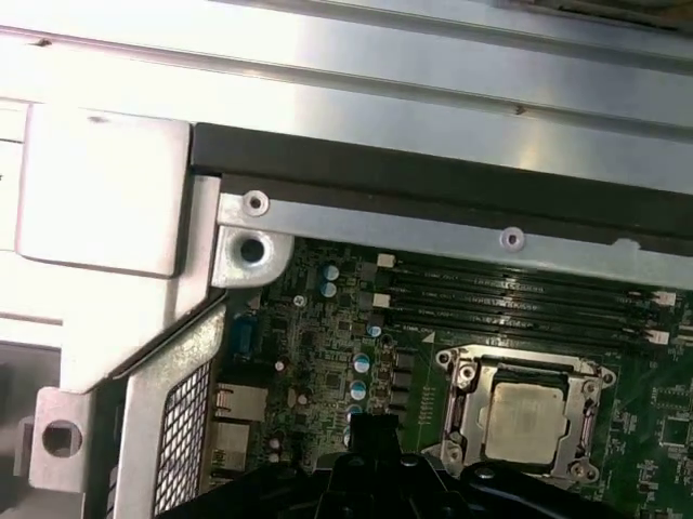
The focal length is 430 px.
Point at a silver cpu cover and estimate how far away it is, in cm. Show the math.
Location: (469, 401)
Edge pixels: (447, 406), (593, 424)
Size in the image = √((593 − 447)² + (424 − 406)²) = 147 px
Real size ≈ 8.2 cm
Depth = focal length × real size ÷ size in the image = 430 × 8.2 ÷ 147 = 24.0 cm
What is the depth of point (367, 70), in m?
0.250
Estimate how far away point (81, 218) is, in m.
0.081
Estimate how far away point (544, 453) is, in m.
0.232
